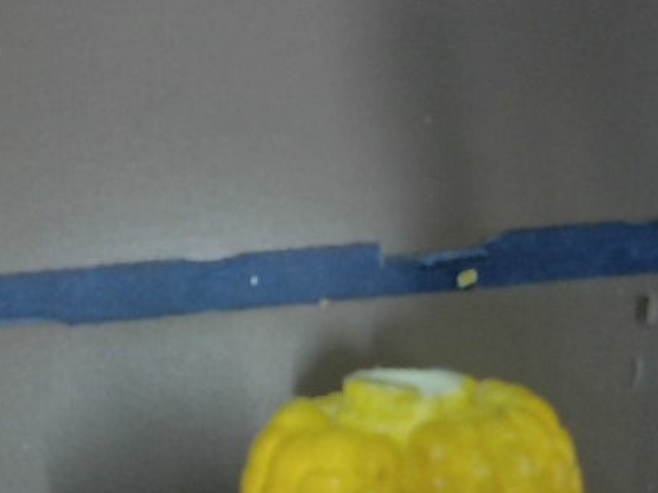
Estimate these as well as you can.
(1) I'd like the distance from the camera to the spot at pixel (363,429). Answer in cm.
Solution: 10.0 cm
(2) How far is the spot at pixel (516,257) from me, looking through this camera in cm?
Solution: 13.4 cm
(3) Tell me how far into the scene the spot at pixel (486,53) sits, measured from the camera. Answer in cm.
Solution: 13.2 cm
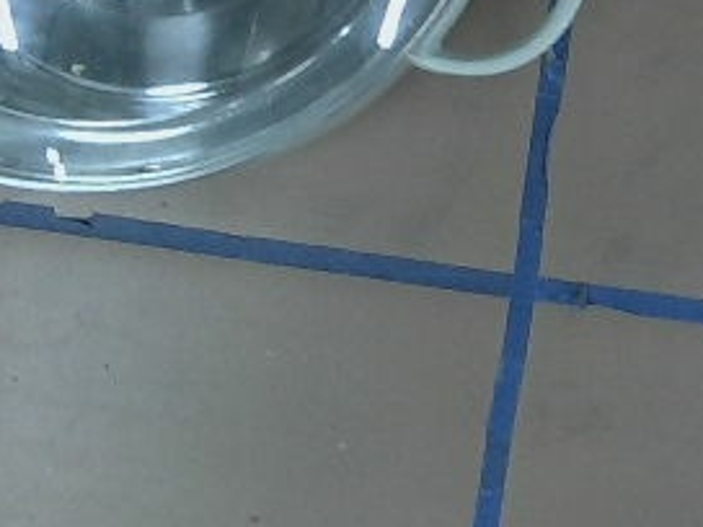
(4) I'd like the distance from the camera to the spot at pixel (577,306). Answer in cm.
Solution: 48.2 cm
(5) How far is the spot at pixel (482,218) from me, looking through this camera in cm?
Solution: 47.9 cm
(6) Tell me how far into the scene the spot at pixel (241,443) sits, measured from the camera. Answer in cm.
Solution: 49.8 cm
